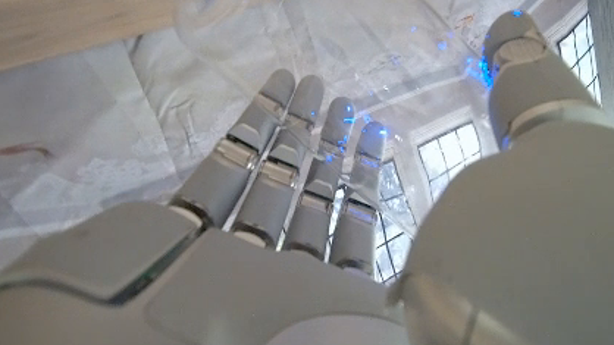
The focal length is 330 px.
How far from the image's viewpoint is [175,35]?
1.541 ft

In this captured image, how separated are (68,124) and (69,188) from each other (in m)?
0.07

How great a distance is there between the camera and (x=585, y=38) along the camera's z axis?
808mm

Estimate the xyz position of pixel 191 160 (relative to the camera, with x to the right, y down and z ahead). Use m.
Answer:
(-0.164, -0.016, 0.486)

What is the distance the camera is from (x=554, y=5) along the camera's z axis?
0.76m

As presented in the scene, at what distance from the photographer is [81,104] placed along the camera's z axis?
0.43 metres

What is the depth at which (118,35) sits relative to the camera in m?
0.42

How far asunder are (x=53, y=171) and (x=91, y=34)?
0.16 meters

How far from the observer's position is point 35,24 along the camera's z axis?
324 millimetres

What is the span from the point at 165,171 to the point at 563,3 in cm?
96.9

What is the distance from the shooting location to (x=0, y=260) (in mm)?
419

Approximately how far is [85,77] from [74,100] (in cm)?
3.1

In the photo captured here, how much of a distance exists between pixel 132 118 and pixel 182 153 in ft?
0.24

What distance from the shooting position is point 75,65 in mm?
428

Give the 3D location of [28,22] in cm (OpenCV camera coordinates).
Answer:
(-25.0, -12.6, 31.7)

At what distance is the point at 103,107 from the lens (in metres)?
0.44

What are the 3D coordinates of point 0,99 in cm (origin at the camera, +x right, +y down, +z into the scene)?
(-34.8, -7.8, 40.3)
